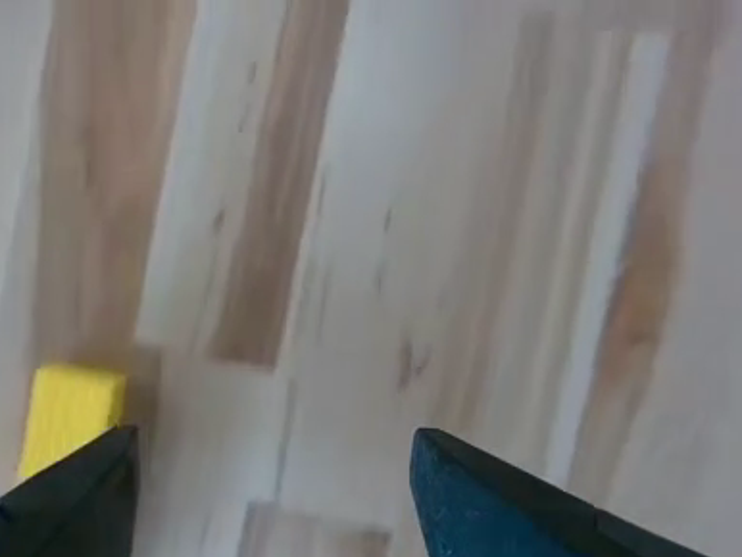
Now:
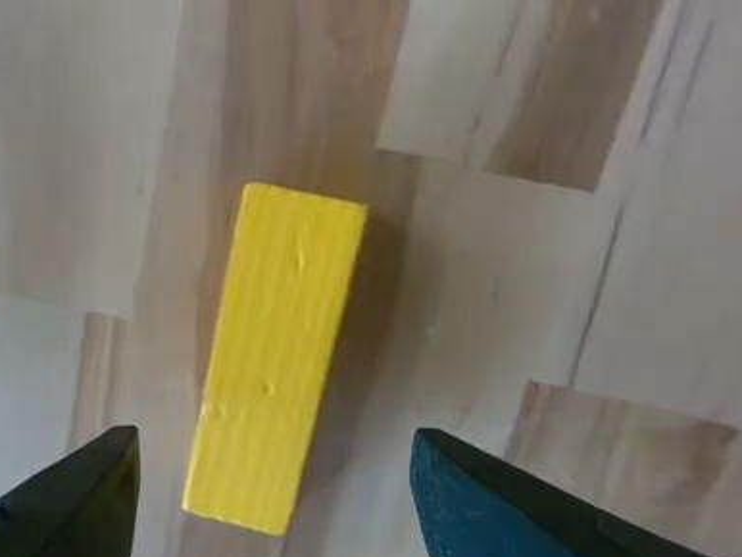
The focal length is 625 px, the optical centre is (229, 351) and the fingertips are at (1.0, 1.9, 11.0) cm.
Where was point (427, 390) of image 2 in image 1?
[178, 515]
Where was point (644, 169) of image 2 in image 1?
[304, 357]
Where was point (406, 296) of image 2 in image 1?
[159, 443]
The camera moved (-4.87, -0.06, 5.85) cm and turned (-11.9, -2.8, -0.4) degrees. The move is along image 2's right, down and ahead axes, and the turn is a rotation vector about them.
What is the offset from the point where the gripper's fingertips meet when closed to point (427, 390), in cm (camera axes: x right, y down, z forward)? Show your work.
Match in image 1: (178, 515)
Lens distortion: small
With the camera's turn undone = (178, 515) rotated by (11.9, 2.8, 0.4) degrees = (209, 381)
Shift in x = 209 − 427 = -218 px
Pixels from centre = 209 − 229 = -20 px
Depth = (focal length × move right − pixels from centre × move ahead) ÷ shift = (625 × (-4.87) − (-20) × 5.85) ÷ (-218) = (-3043.75 − (-117)) ÷ (-218) = -2926.75 ÷ (-218) = 13.4 cm
Right of the camera = (x − centre x) × depth ÷ focal length = (427 − 229) × 13.4 ÷ 625 = 4.2 cm
Down from the camera = (y − centre y) × depth ÷ focal length = (390 − 351) × 13.4 ÷ 625 = 0.8 cm
Offset = (right, down, depth) − fingertips = (4.2, 0.8, 13.4) − (1.0, 1.9, 11.0) = (3.2, -1.1, 2.4) cm
If I closed now, would that point be between the fingertips? no
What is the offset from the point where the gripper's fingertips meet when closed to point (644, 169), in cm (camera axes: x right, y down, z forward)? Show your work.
Match in image 1: (304, 357)
Lens distortion: small
With the camera's turn undone = (304, 357) rotated by (11.9, 2.8, 0.4) degrees = (338, 226)
Shift in x = 338 − 644 = -306 px
Pixels from centre = 338 − 229 = 109 px
Depth = (focal length × move right − pixels from centre × move ahead) ÷ shift = (625 × (-4.87) − 109 × 5.85) ÷ (-306) = (-3043.75 − 637.65) ÷ (-306) = -3681.4 ÷ (-306) = 12.0 cm
Right of the camera = (x − centre x) × depth ÷ focal length = (644 − 229) × 12.0 ÷ 625 = 8.0 cm
Down from the camera = (y − centre y) × depth ÷ focal length = (169 − 351) × 12.0 ÷ 625 = -3.5 cm
Offset = (right, down, depth) − fingertips = (8.0, -3.5, 12.0) − (1.0, 1.9, 11.0) = (7.0, -5.4, 1.0) cm
If I closed now, would that point be between the fingertips? no
